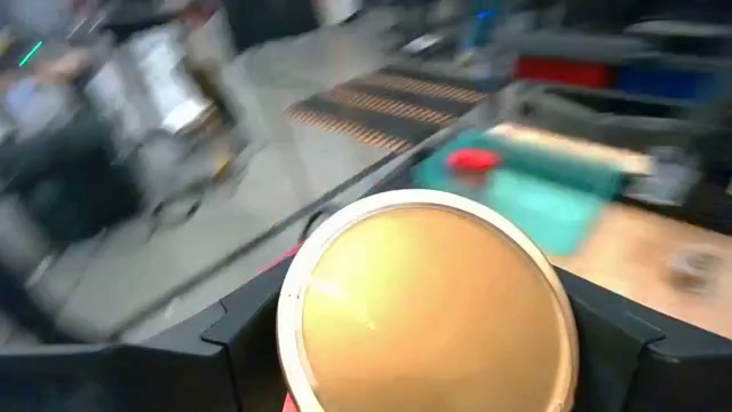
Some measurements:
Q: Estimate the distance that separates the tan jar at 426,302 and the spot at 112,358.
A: 0.05 metres
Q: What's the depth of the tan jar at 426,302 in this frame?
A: 0.08 metres
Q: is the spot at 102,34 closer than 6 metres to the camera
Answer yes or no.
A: yes
